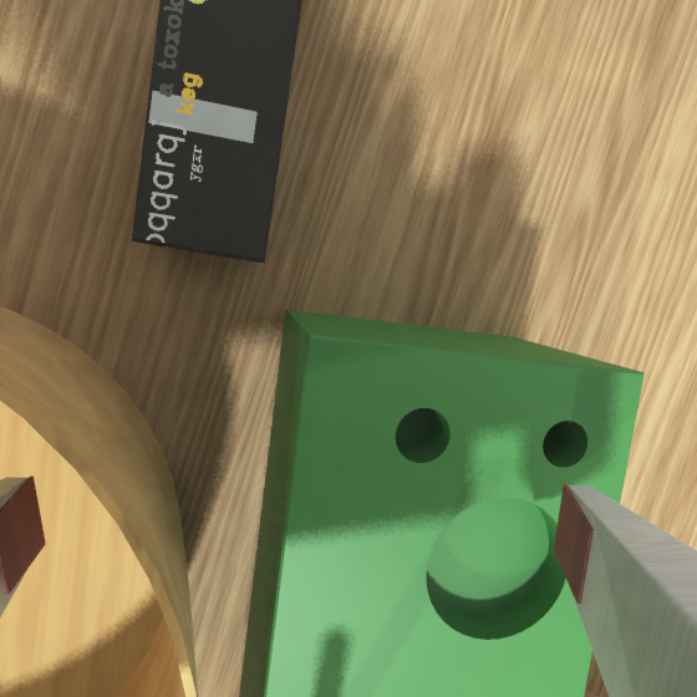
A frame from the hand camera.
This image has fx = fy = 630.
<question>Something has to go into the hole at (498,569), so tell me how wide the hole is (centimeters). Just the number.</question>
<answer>3.3</answer>
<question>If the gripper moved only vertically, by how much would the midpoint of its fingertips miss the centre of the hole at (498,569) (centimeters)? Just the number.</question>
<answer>4.8</answer>
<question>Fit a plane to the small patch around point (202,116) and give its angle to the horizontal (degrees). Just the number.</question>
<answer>0</answer>
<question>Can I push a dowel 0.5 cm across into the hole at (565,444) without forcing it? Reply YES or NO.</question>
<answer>YES.</answer>
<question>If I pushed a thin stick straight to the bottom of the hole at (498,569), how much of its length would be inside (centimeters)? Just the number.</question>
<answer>0.9</answer>
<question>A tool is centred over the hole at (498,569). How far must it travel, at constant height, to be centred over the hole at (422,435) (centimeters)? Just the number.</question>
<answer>3.6</answer>
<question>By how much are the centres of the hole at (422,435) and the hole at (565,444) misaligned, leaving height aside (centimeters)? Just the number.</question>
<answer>3.3</answer>
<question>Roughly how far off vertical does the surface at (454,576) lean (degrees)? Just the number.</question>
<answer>90</answer>
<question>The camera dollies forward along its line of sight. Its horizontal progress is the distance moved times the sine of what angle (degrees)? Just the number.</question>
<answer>12</answer>
